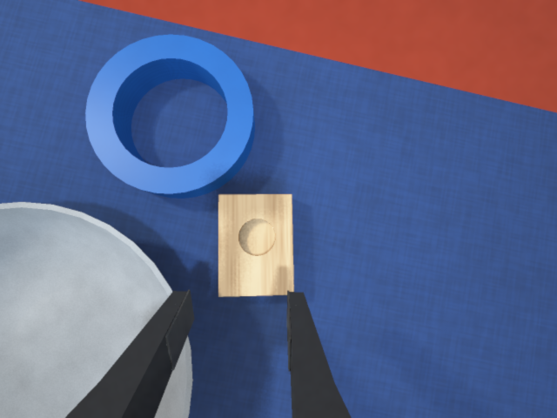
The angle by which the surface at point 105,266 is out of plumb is 58°.
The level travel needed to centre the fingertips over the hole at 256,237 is 0.03 m.
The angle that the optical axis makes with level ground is 84°.
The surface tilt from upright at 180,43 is 90°.
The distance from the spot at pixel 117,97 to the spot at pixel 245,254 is 0.14 m.
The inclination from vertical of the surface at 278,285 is 90°.
